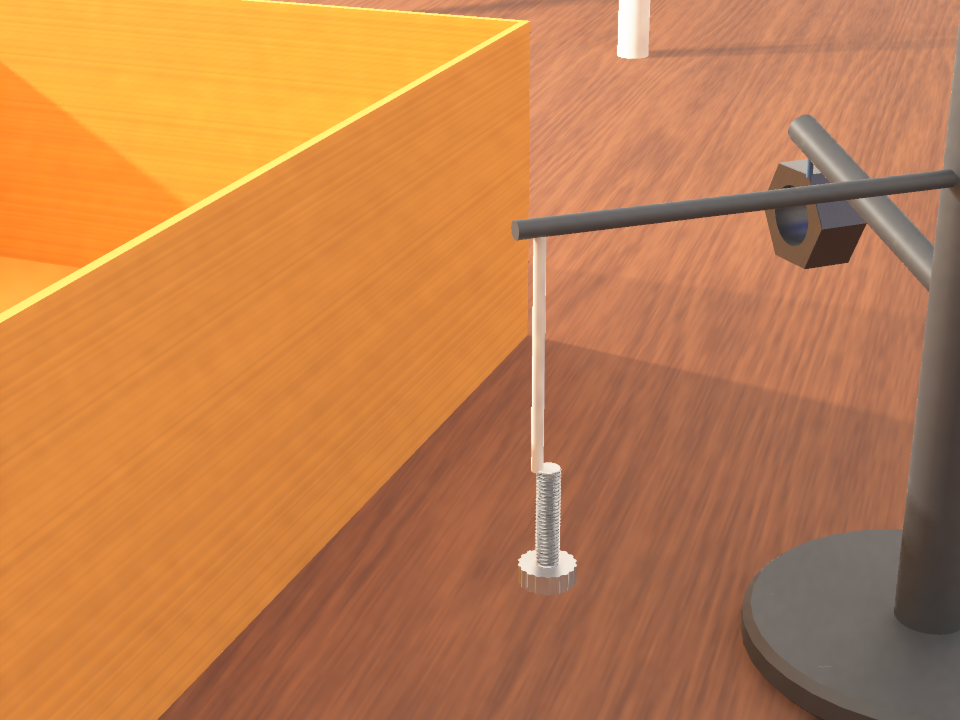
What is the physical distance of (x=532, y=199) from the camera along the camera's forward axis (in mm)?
1119

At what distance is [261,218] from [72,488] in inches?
5.30

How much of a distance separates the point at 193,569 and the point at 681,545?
21.1cm

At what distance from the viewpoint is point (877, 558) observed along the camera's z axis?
25.62 inches

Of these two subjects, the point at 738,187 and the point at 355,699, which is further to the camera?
the point at 738,187

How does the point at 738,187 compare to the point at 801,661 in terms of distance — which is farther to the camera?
the point at 738,187

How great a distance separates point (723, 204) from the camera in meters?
0.51

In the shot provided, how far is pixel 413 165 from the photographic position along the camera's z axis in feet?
2.36

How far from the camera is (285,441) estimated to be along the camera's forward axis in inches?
25.24

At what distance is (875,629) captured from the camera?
604 millimetres

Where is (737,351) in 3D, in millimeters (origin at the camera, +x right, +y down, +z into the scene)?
(136, -4, 878)

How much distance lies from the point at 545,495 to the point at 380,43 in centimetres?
40.3

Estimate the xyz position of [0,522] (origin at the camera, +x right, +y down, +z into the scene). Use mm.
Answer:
(-137, 47, 476)

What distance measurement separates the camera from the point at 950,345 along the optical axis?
21.98 inches

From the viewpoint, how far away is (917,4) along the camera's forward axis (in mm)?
1721

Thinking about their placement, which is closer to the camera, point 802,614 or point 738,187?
point 802,614

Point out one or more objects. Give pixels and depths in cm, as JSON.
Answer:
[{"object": "nut", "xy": [812, 224], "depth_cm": 64.8}]

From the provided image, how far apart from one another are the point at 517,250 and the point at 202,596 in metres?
0.33
